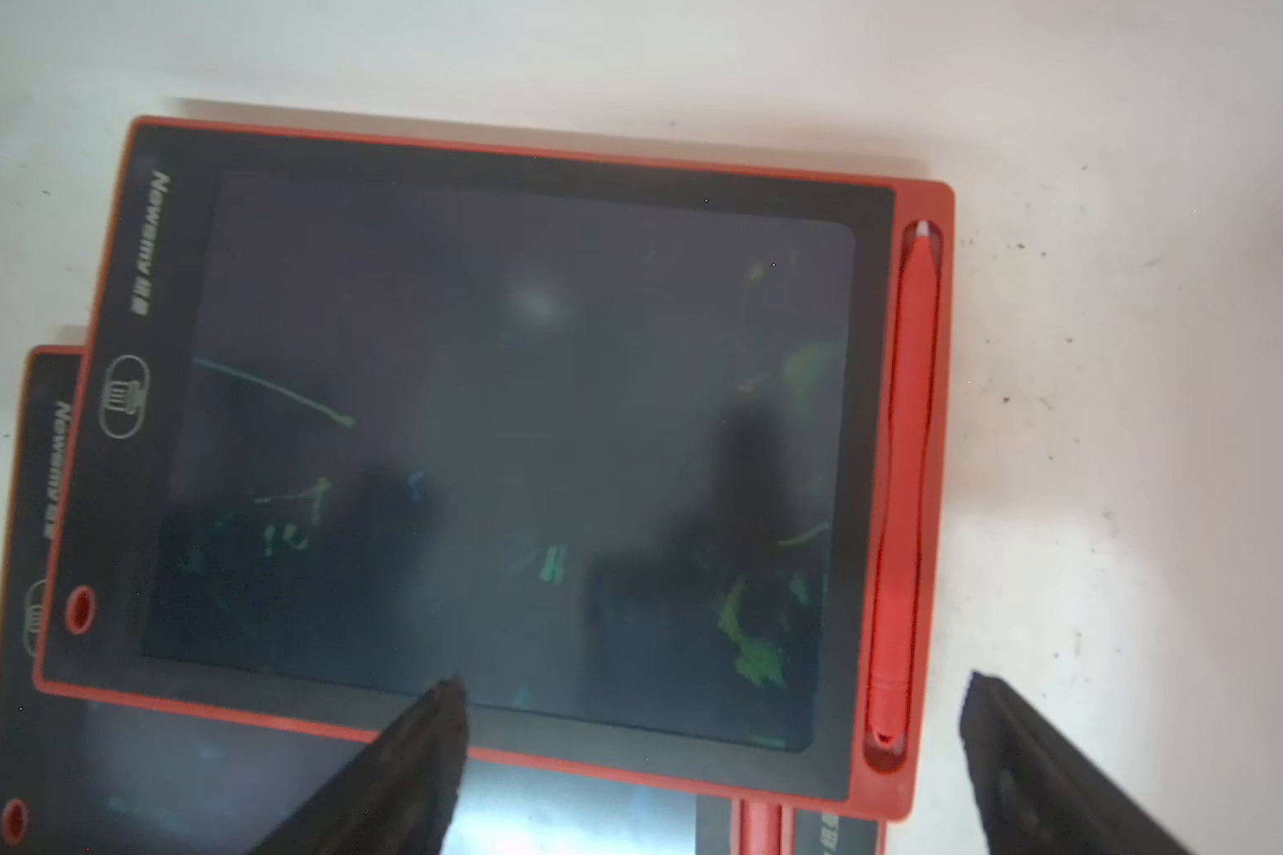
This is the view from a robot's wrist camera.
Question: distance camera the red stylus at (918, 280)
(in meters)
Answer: Roughly 0.136m from the viewpoint.

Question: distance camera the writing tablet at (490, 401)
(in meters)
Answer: Roughly 0.146m from the viewpoint.

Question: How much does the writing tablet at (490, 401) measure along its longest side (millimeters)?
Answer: It measures roughly 222mm.

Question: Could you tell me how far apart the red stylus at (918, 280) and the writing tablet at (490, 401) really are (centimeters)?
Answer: Looks like 11.1cm.

